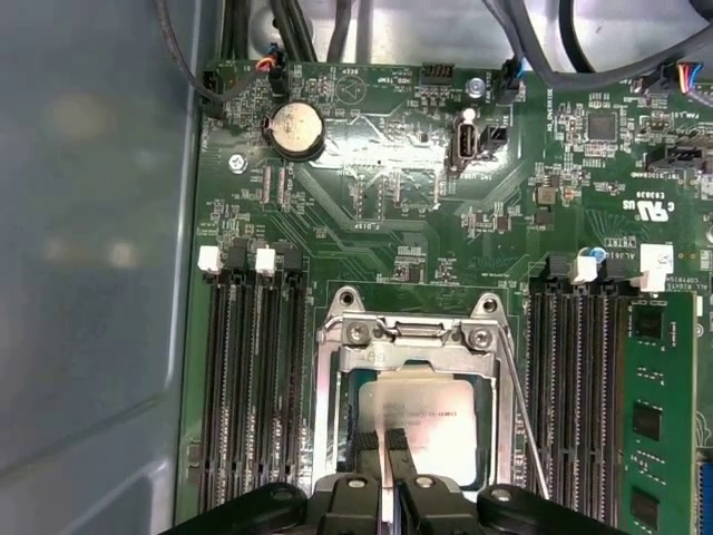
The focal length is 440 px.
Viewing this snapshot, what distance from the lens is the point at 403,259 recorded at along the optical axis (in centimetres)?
17.5

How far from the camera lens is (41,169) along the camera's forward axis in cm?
9.6

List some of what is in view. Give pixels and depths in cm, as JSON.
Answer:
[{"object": "thin locking lever", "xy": [526, 425], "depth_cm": 16.7}, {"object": "grey case wall", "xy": [89, 279], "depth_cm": 11.5}, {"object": "green memory stick", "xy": [656, 424], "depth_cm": 14.8}, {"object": "cpu cover", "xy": [333, 412], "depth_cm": 16.8}]

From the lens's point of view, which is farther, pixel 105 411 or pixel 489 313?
pixel 489 313

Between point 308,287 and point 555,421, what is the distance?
0.11 m

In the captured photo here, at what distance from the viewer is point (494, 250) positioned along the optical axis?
0.17m

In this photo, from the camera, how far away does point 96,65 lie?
0.373 ft

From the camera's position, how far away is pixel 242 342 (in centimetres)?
17.0

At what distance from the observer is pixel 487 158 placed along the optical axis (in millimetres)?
177

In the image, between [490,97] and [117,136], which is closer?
[117,136]

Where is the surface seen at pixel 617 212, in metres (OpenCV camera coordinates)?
(0.105, -0.024, 0.175)

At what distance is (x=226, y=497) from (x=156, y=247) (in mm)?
97

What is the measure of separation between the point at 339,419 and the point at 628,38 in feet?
0.67

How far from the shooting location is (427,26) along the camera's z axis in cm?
19.5

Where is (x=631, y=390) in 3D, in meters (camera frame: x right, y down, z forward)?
(0.101, 0.043, 0.160)

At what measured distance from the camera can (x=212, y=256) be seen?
0.16m

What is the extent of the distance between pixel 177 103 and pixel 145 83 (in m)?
0.02

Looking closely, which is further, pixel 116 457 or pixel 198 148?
pixel 198 148
